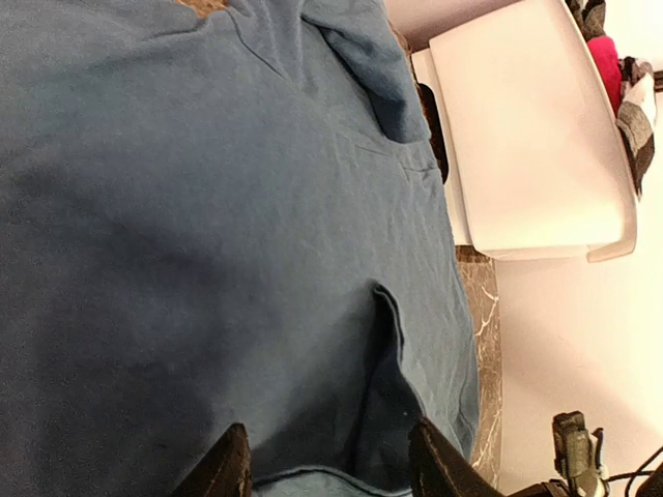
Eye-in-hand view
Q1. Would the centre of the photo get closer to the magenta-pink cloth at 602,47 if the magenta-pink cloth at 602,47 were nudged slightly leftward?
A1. yes

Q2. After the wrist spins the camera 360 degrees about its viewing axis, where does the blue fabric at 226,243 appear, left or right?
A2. left

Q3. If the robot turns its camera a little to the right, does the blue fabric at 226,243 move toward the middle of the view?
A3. no

